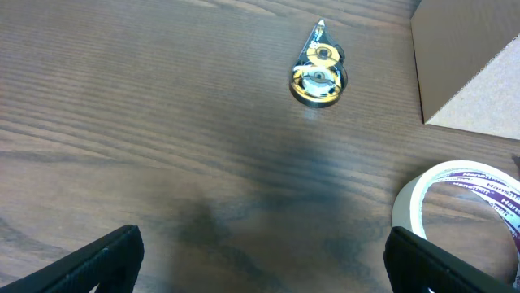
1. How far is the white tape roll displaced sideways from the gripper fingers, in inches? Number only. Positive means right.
+5.9
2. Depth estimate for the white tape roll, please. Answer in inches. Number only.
6.9
